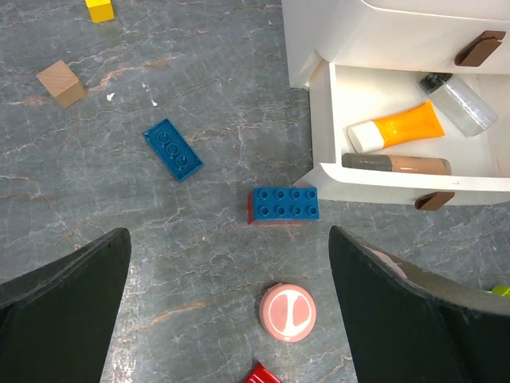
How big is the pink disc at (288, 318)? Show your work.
True size ≈ 5.4 cm
Edges: (288, 284), (288, 341)
Apparent size = 341 − 284 = 57 px
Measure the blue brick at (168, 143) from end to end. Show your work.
True size ≈ 6.3 cm
Edges: (155, 126), (191, 173)
Apparent size = √((191 − 155)² + (173 − 126)²) = 59 px
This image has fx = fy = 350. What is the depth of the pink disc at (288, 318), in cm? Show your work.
Distance from the camera = focal length × true size ÷ apparent size = 350 × 5.4 ÷ 57 = 33.2 cm
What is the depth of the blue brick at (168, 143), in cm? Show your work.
Distance from the camera = focal length × true size ÷ apparent size = 350 × 6.3 ÷ 59 = 37.4 cm
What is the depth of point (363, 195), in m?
0.360
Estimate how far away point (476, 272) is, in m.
0.391
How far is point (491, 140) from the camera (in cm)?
41.5
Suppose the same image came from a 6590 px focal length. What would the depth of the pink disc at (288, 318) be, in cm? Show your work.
Distance from the camera = focal length × true size ÷ apparent size = 6590 × 5.4 ÷ 57 = 624.3 cm
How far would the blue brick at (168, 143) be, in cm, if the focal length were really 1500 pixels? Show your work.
Distance from the camera = focal length × true size ÷ apparent size = 1500 × 6.3 ÷ 59 = 160.2 cm
